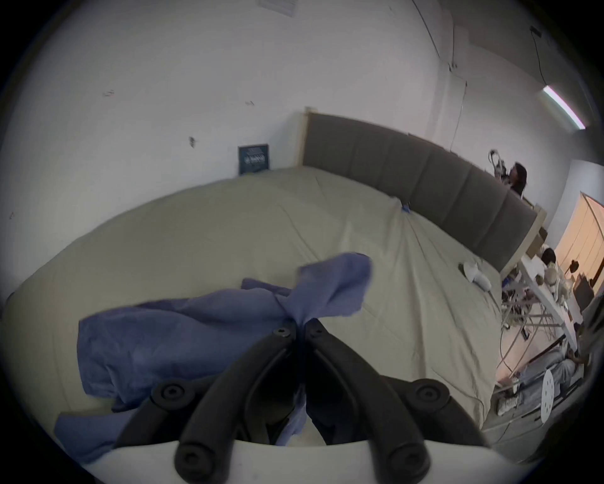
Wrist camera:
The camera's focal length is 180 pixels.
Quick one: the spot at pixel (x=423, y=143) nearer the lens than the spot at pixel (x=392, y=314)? Nope
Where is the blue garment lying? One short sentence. The blue garment is lying on the bed.
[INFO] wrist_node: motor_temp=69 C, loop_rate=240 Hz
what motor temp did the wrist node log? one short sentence The wrist node logged a motor temp of 69 C.
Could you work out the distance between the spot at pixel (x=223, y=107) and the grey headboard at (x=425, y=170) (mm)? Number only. 845
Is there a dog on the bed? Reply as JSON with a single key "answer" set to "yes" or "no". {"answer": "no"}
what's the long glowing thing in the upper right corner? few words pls a tube light
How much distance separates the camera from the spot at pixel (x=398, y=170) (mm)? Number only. 588
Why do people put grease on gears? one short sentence Grease cuts friction and wear between the gear teeth.
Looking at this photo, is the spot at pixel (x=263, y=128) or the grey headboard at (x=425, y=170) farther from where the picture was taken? spot at pixel (x=263, y=128)
